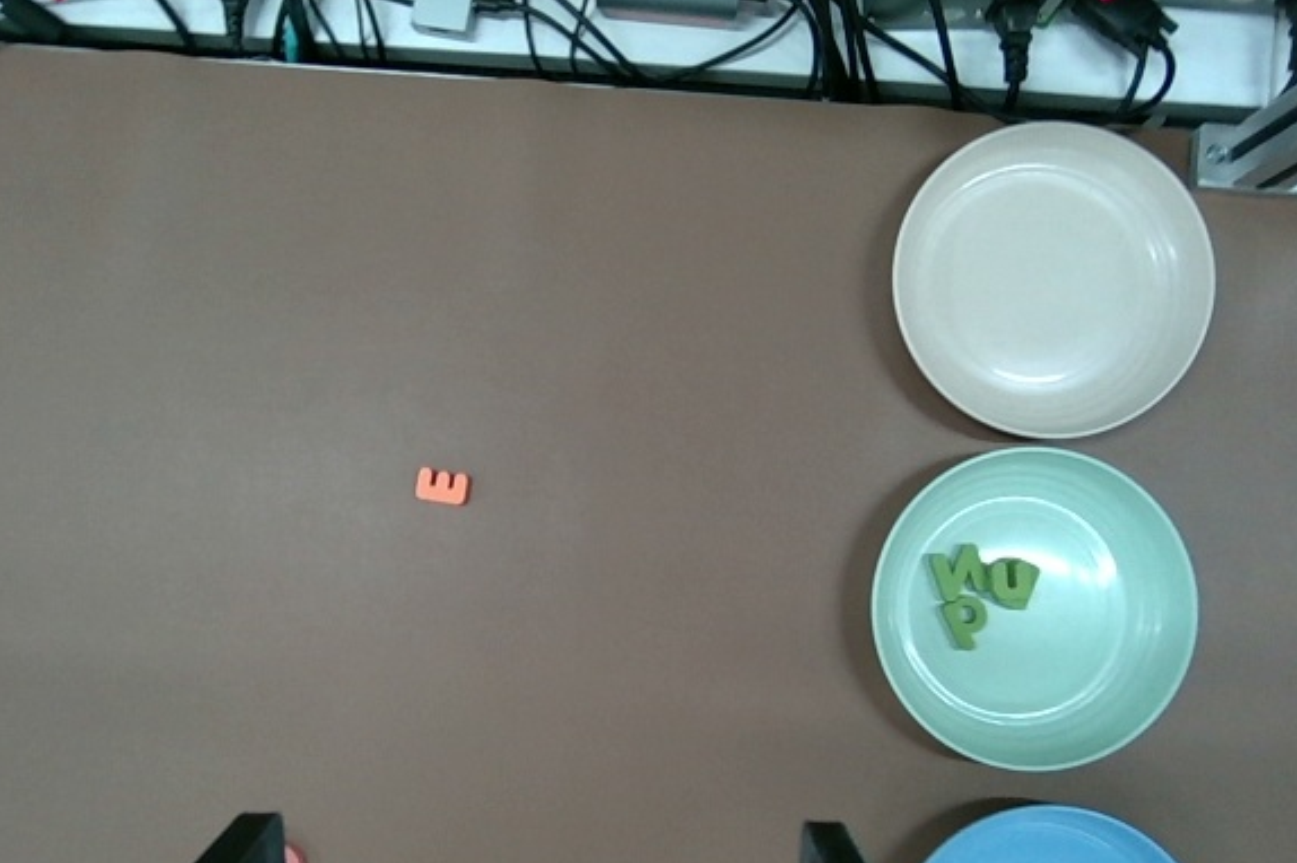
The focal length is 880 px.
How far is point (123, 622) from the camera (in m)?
0.58
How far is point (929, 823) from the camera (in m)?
0.56
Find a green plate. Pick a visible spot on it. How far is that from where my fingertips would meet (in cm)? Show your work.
Where the fingertips would meet: pixel (544, 862), depth ~ 16.4 cm
Green plate: pixel (1072, 674), depth ~ 55.1 cm
Ahead = object depth - fingertip depth = 55.1 - 16.4 = 38.7 cm
Right of the fingertips ~ 31.0 cm
Down from the fingertips ~ 2.8 cm
Straight-line distance = sqrt(ahead**2 + right**2 + down**2) = sqrt(38.7**2 + 31.0**2 + 2.8**2) = 49.7 cm
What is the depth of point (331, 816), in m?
0.57
